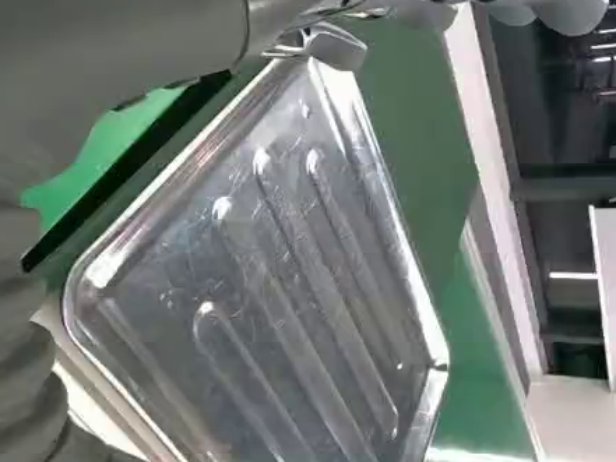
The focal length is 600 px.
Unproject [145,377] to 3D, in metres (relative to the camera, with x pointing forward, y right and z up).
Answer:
(0.220, -0.056, -0.051)

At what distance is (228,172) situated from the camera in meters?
0.26

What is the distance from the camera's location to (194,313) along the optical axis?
0.24 meters

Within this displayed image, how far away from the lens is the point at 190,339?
0.24m

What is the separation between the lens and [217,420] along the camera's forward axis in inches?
9.99

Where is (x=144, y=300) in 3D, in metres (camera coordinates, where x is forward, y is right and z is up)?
(0.221, -0.057, -0.025)

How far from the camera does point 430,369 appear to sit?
440 millimetres

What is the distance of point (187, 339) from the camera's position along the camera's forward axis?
240 millimetres

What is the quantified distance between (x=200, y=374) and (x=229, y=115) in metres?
0.11

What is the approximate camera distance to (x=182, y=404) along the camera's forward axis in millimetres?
236

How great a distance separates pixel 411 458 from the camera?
39.6 centimetres

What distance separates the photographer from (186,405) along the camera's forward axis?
238 mm

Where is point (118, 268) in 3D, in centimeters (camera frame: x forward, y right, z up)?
(21.1, -6.3, -1.3)
